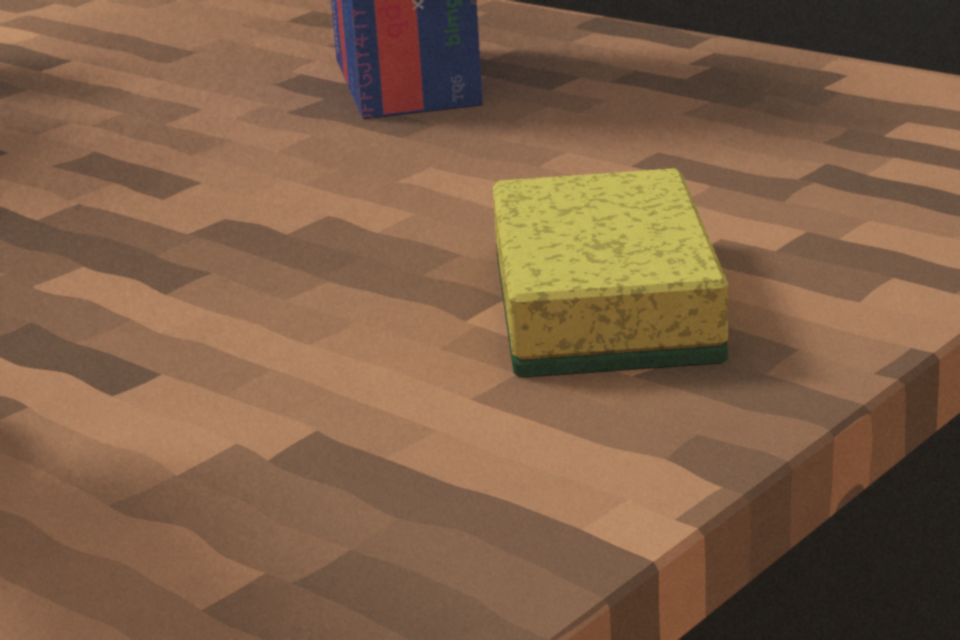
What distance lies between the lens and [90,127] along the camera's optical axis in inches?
33.59

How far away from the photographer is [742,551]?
524mm

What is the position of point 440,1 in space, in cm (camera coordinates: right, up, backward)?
(-1.7, 14.1, -82.6)

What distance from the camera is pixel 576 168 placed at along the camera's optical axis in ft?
2.52

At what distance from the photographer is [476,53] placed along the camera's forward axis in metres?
0.84

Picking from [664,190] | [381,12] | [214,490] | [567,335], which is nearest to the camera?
[214,490]

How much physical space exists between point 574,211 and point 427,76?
214mm

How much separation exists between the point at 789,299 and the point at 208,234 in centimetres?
22.9

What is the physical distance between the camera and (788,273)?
65.8cm

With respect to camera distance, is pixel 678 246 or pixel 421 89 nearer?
pixel 678 246

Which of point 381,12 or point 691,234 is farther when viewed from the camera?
point 381,12

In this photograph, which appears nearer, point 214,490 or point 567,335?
point 214,490

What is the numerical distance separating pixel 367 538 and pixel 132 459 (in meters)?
0.09

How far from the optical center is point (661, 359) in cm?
59.3

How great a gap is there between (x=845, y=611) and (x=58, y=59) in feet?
2.12

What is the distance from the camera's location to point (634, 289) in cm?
58.4

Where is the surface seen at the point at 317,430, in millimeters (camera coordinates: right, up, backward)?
(-50, -34, -570)

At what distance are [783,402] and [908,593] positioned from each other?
697mm

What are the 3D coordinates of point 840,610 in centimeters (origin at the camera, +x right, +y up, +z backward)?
(24.5, -19.7, -126.7)

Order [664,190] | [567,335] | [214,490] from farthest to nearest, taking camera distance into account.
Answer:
1. [664,190]
2. [567,335]
3. [214,490]

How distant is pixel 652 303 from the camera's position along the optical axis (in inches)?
23.04

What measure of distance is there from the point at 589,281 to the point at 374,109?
0.906 ft

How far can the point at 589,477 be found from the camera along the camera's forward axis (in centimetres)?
53.5
